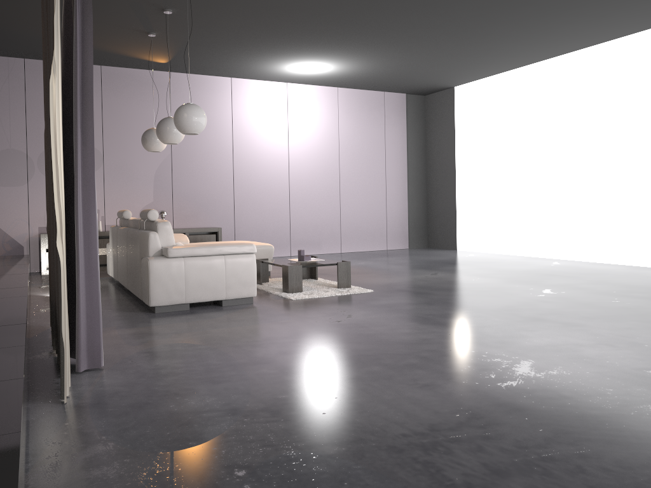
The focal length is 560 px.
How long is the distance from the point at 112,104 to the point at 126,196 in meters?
1.38

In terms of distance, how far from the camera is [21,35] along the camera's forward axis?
6828 millimetres

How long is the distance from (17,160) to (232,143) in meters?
3.13

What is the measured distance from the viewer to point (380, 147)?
417 inches

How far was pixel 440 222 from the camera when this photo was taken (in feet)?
35.4

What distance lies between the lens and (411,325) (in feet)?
13.1

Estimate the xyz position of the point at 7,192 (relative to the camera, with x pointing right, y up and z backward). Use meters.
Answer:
(-4.39, 0.32, -7.78)

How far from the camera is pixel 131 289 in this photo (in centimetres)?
530

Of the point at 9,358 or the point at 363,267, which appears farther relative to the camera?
the point at 363,267

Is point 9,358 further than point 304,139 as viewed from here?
No

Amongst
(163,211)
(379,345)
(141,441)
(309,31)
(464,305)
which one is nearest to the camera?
(141,441)

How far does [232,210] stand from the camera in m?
9.26

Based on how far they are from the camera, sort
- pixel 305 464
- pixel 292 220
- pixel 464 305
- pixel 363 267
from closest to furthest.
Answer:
pixel 305 464 → pixel 464 305 → pixel 363 267 → pixel 292 220

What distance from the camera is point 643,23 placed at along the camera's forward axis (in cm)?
685

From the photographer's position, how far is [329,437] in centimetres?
207

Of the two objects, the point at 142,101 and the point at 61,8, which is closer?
the point at 61,8

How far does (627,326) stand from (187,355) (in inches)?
114

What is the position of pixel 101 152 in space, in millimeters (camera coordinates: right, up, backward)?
(-3315, 947, -8331)

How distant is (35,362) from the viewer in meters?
3.18

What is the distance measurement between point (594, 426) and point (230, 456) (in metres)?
1.36

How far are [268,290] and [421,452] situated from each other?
3862 mm

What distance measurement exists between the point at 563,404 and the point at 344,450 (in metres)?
1.01

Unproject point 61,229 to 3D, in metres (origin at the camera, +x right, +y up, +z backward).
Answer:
(-1.17, -0.06, -2.49)
